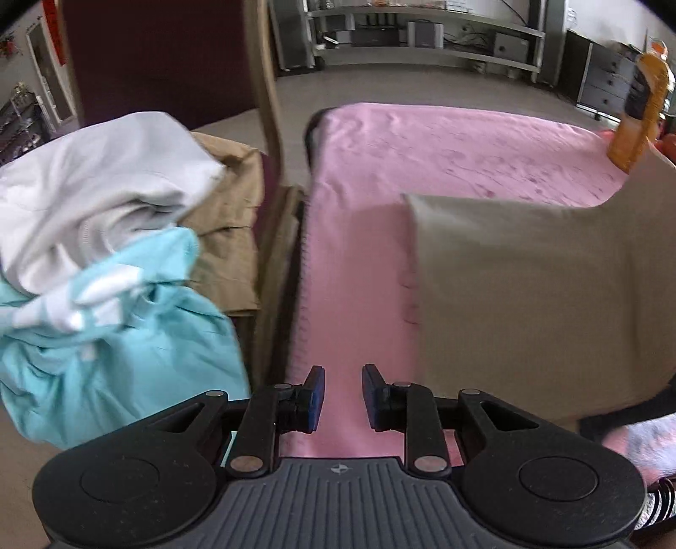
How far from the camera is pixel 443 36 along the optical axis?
1.47 m

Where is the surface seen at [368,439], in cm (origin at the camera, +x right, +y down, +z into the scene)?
(1.9, 9.9, 20.6)

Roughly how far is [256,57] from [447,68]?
220.2cm

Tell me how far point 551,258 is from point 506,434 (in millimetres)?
270

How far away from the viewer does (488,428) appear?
0.07 m

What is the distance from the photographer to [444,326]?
242mm

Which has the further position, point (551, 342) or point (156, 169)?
point (551, 342)

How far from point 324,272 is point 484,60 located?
7.486 ft

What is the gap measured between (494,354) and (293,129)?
1.37m

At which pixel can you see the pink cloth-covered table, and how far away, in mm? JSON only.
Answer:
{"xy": [444, 144], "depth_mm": 413}

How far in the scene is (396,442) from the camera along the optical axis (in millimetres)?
202

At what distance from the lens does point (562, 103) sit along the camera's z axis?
148.8 cm

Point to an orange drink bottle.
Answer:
(642, 106)

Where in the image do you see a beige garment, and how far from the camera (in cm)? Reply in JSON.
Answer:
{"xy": [528, 296], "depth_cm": 24.6}

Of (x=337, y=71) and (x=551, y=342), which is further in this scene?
(x=337, y=71)

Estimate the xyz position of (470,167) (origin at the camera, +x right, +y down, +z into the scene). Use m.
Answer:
(0.175, -0.177, 0.375)

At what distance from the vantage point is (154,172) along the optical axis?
0.16 metres

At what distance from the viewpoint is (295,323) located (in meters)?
0.27

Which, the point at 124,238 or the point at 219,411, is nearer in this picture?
the point at 219,411

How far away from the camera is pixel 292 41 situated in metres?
1.59
